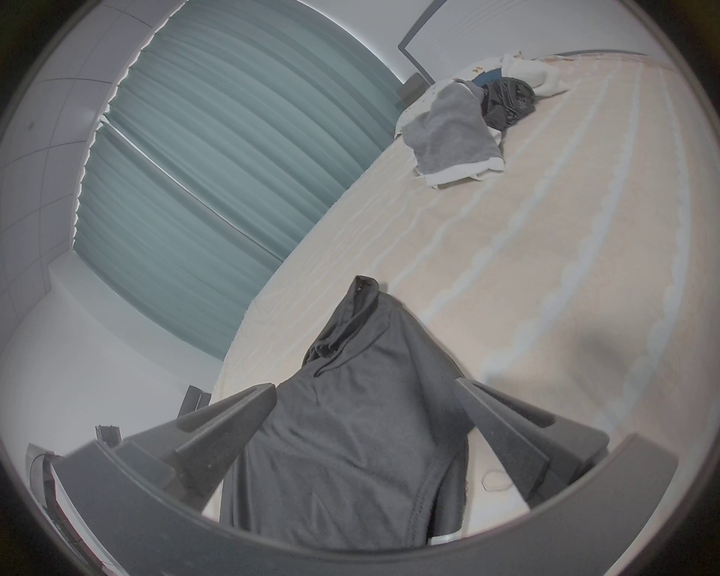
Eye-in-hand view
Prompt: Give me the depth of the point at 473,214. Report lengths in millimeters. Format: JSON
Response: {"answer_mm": 204}

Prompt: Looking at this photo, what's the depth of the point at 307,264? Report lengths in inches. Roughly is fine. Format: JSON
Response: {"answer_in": 26}

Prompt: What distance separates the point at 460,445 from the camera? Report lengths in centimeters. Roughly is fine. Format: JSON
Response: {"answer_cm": 9}

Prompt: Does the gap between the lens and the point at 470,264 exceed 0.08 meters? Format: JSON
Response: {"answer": true}

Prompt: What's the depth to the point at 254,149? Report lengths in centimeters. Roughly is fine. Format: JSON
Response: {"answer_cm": 111}

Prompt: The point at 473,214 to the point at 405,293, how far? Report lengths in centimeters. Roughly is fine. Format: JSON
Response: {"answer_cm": 13}

